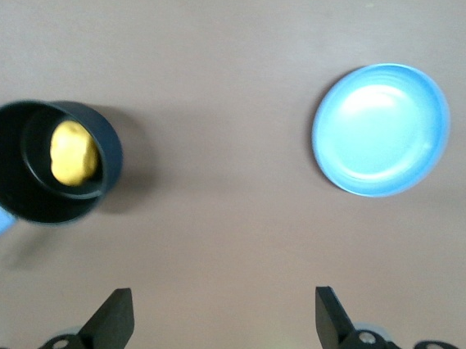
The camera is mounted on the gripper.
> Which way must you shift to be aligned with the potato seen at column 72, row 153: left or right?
Left
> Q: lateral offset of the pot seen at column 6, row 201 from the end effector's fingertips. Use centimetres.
Left 31.3 cm
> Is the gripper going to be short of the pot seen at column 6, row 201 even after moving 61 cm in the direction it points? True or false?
False
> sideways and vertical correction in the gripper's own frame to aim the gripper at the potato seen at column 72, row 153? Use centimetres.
Left 23.0 cm and up 6.0 cm
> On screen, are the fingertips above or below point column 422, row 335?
Above
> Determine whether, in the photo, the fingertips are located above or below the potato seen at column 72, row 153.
Below
